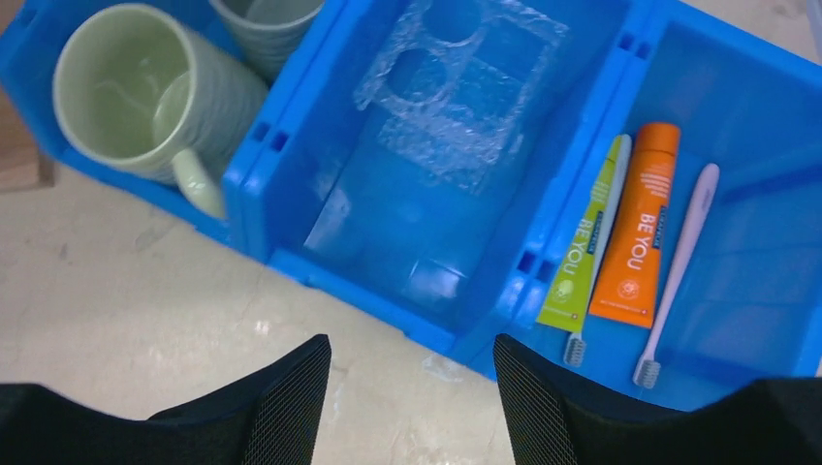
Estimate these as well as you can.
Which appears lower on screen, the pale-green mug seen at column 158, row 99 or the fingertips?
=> The fingertips
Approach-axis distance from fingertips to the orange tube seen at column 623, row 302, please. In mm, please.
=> 109 millimeters
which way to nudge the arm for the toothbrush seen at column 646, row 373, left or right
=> Right
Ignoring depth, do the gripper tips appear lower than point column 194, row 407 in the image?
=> No
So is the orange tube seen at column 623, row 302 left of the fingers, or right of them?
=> Right
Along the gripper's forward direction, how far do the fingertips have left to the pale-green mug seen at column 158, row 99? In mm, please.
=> 174 millimeters
